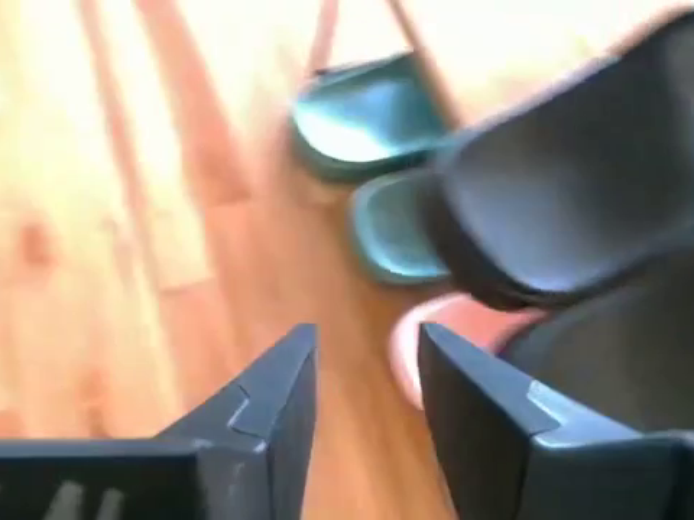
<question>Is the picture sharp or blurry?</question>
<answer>Blurry, apart from the gripper jaws</answer>
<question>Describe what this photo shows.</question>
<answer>A gripper with two dark jaws reaches in from the bottom of the view over a wooden floor. Ahead of it and to the right are several smooth, rounded objects that look like footwear: dark green or teal ones, larger black ones and a partly hidden pink one. Bright light falls across the floor at the top and left.</answer>
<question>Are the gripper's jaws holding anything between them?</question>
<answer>No, the gap is empty</answer>
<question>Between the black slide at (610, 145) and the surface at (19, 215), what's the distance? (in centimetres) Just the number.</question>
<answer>35.6</answer>
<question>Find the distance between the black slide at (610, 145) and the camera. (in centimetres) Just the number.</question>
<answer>20.8</answer>
